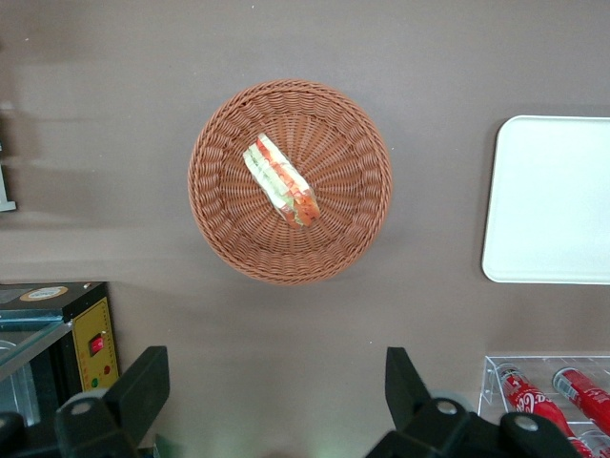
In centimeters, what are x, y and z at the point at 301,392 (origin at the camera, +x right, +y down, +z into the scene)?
(-1.1, 28.3, 65.9)

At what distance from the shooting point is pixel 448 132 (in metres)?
0.56

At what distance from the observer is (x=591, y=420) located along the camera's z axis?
0.59 m

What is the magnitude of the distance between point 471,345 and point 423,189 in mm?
288

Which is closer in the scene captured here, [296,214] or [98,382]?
[296,214]

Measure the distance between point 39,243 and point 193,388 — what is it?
14.00 inches

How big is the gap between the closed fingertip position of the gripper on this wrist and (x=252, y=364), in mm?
523

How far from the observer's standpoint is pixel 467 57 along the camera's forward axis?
1.782ft

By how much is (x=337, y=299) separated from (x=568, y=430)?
0.37m

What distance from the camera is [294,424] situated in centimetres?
67.2

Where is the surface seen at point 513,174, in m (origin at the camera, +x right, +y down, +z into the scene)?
(0.321, -0.093, 0.575)

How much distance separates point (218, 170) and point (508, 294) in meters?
0.52

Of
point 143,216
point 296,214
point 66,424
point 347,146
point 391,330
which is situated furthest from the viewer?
point 391,330

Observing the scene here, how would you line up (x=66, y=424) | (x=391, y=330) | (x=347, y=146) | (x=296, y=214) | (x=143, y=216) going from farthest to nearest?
(x=391, y=330), (x=143, y=216), (x=347, y=146), (x=296, y=214), (x=66, y=424)

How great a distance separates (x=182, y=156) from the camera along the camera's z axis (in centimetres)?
57.5

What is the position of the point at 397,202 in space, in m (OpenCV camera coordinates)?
(0.143, -0.050, 0.588)

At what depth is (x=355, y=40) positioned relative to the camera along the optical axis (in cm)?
54.0

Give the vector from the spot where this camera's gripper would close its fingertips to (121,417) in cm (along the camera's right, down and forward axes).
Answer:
(-4.5, 0.4, -5.2)

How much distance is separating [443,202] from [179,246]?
0.43 m

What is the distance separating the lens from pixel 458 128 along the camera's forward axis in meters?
0.56

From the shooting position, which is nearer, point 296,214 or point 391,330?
point 296,214

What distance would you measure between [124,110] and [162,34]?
0.410 ft

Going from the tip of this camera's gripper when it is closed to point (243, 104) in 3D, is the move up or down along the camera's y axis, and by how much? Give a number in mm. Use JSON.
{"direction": "up", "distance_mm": 233}

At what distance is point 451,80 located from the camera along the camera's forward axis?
550 millimetres

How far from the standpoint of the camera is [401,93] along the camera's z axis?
55.4 centimetres

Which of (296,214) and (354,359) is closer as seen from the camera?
(296,214)

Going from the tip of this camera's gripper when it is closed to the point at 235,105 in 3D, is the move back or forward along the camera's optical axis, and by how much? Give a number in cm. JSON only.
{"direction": "forward", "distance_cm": 34.4}
